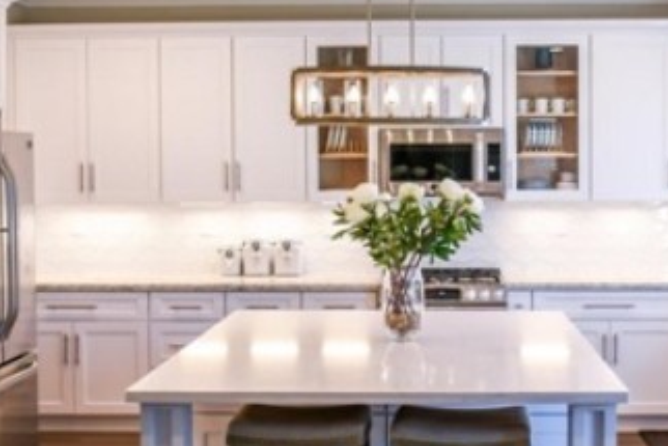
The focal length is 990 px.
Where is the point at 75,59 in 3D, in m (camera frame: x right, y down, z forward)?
(-1.57, -1.01, 6.15)

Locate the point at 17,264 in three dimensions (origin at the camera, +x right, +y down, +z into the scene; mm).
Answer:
(-1424, 182, 4616)

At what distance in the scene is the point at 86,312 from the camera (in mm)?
5920

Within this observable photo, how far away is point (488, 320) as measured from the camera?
422cm

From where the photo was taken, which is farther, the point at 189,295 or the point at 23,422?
the point at 189,295

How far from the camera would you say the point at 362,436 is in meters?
3.26

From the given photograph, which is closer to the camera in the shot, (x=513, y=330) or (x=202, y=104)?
(x=513, y=330)

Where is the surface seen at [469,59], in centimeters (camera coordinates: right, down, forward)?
(83, -100, 593)

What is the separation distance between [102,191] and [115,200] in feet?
0.30

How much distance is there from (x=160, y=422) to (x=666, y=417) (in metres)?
3.63

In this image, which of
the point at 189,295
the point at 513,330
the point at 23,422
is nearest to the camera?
the point at 513,330

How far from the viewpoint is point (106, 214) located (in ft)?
21.4

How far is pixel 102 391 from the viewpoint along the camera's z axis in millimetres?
5942

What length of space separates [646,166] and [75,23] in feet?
12.0

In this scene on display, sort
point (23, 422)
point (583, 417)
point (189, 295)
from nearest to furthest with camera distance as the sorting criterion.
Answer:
point (583, 417)
point (23, 422)
point (189, 295)

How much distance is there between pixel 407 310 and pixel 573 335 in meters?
0.69

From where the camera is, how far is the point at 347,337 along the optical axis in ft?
12.7

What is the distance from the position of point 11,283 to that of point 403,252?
1.96 meters

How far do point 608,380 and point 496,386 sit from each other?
363 mm

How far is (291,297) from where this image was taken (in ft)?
19.1

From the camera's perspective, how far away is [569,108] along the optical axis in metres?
5.96

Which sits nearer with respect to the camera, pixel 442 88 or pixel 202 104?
pixel 442 88

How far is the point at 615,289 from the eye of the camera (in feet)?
18.7
